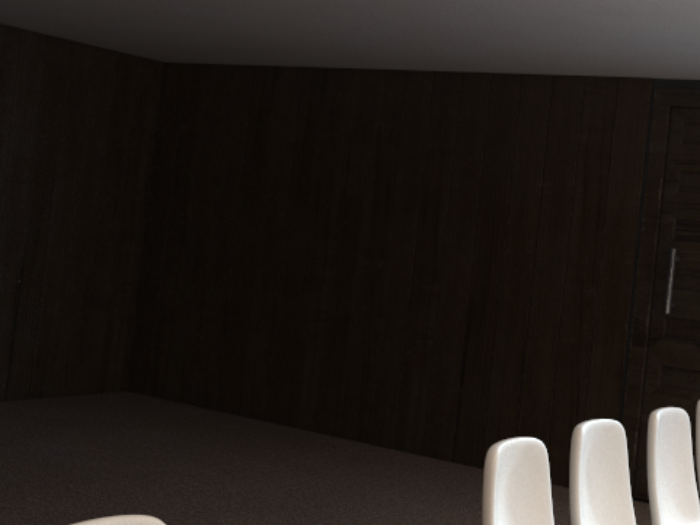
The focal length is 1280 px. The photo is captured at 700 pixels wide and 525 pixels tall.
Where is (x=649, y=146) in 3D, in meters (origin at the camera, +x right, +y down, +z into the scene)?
(1.76, -0.68, 7.38)

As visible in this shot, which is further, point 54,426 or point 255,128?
point 255,128

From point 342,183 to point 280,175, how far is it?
0.53m

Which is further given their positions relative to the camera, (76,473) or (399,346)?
(399,346)

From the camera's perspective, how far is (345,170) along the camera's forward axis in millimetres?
8580

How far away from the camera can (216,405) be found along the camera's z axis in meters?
9.14

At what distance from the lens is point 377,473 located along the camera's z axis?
7.49m

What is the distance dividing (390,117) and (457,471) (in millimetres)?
2339

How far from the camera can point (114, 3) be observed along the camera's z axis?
268 inches

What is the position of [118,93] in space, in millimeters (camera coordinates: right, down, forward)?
(-1659, -1217, 9186)

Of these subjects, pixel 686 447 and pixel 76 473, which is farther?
pixel 76 473

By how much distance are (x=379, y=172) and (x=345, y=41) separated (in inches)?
53.4

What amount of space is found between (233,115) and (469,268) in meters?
2.23

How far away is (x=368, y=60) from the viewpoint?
8.03 metres

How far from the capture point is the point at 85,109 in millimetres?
8944

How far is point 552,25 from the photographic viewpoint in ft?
19.4

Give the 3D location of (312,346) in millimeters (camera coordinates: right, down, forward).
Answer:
(-251, 562, 8689)

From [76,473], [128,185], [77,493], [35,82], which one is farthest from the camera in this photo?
[128,185]

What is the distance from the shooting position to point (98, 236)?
919 centimetres

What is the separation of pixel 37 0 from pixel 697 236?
3.94 meters

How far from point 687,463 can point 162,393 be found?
540 centimetres

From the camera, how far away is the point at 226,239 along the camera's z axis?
914 centimetres

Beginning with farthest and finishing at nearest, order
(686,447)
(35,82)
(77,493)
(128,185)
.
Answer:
(128,185) > (35,82) > (77,493) > (686,447)
